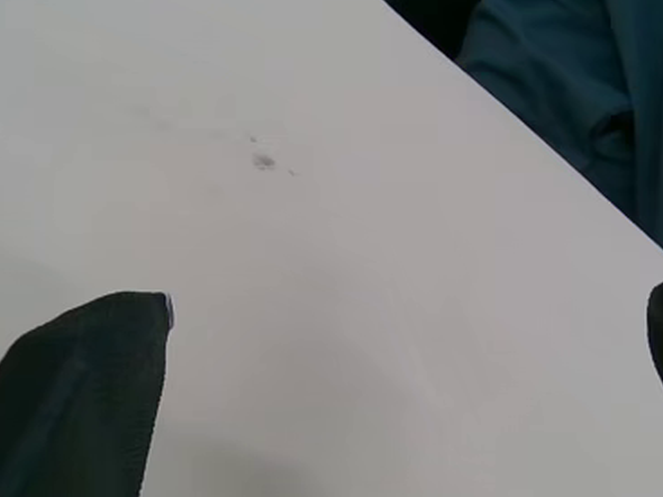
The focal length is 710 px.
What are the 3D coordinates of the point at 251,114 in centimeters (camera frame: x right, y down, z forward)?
(-2.9, -4.8, 26.3)

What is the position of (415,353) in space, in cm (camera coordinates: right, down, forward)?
(2.2, 2.7, 18.3)

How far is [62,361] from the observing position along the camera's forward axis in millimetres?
71

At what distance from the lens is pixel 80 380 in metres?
0.070

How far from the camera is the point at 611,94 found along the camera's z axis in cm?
59.5

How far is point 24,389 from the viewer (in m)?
0.066

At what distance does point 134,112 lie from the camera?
23.8 centimetres

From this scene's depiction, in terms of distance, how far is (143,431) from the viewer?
90 millimetres

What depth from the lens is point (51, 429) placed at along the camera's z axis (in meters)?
0.064

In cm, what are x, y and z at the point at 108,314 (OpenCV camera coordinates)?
(-2.6, 0.8, 8.4)

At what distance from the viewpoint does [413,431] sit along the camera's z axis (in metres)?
0.159

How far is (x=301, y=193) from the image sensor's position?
233mm
